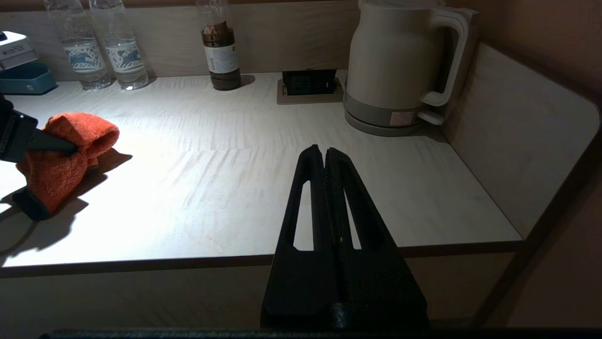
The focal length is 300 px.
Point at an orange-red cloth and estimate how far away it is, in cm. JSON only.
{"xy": [53, 170], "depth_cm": 37.5}
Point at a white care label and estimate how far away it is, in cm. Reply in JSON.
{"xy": [222, 61], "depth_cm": 61.6}
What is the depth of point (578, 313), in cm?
28.8
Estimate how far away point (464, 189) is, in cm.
39.6
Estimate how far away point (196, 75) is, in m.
0.730
